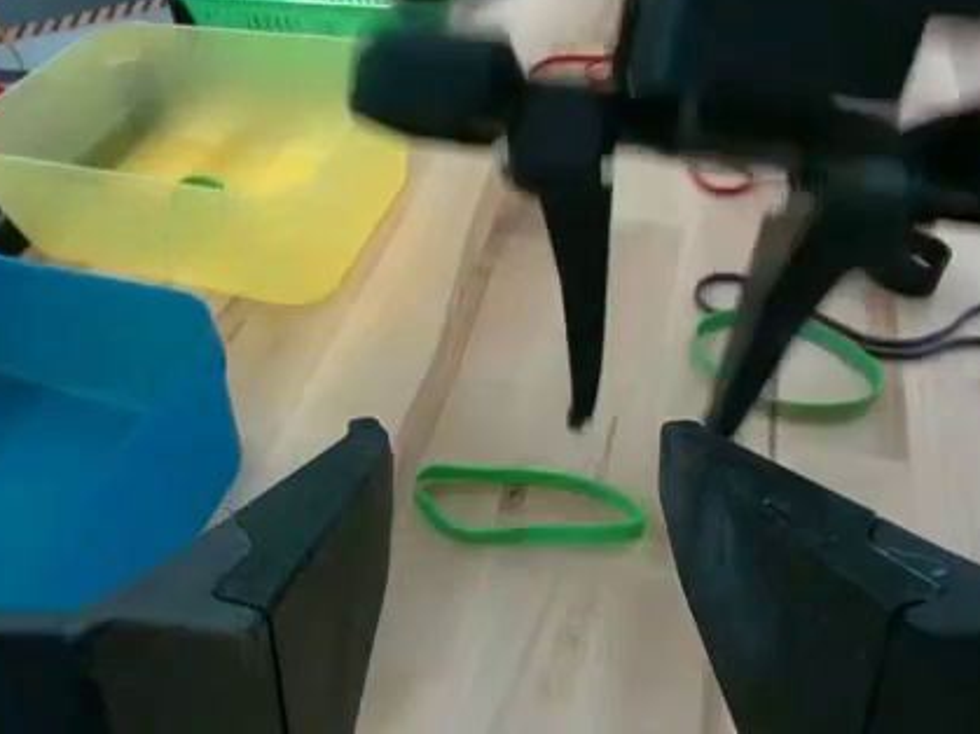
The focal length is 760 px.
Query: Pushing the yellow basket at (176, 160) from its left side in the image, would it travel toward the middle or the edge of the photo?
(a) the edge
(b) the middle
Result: b
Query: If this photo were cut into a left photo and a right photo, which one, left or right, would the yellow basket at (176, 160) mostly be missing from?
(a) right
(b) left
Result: a
